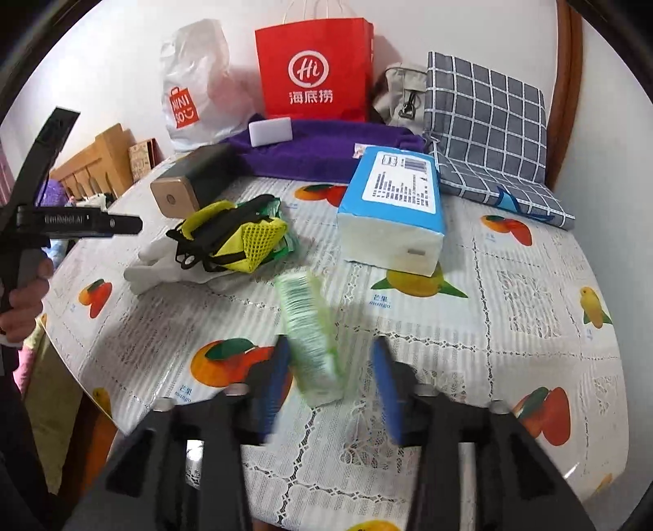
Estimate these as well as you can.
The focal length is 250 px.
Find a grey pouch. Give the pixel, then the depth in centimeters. column 402, row 96, 39.4 centimeters
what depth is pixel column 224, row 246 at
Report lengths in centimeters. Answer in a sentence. Its depth is about 20.0 centimeters.
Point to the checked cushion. column 486, row 127
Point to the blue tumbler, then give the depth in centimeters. No blue tumbler in view, so I can't say.
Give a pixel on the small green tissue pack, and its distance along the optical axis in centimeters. column 312, row 339, 12.3 centimeters
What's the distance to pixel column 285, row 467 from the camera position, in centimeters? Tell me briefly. Estimated at 12.3 centimeters.
